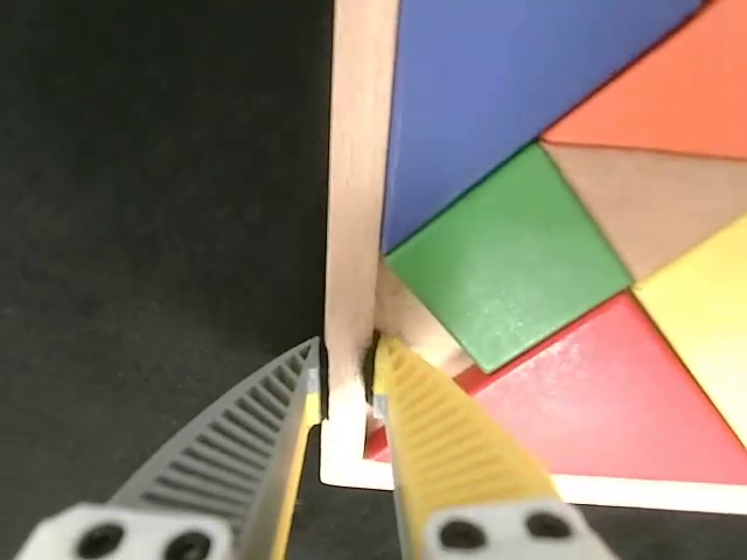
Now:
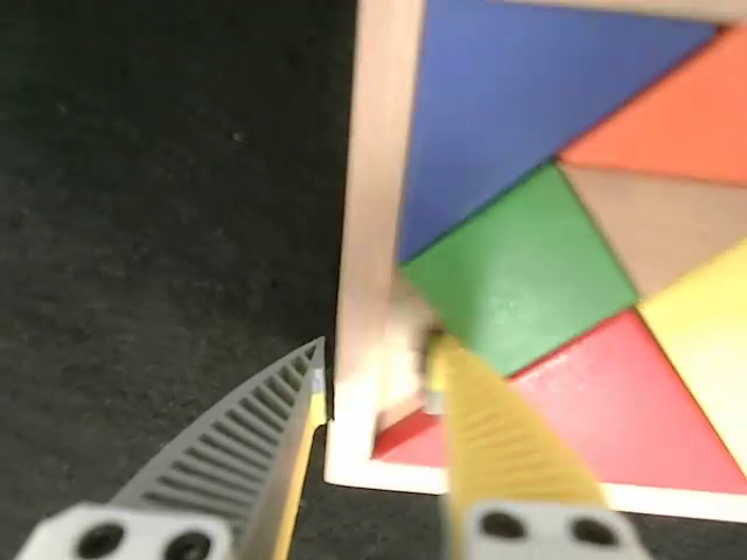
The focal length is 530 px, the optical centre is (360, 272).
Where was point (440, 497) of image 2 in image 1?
hidden
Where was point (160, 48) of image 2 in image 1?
out of view
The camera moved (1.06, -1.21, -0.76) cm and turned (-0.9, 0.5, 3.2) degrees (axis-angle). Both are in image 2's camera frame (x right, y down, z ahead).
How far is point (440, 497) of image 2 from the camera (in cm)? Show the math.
Same point in image 1: hidden, so can't triangulate
Estimated depth ~ 13.8 cm
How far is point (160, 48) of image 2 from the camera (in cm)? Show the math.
Same point in image 1: out of view, so can't triangulate
Estimated depth ~ 9.2 cm
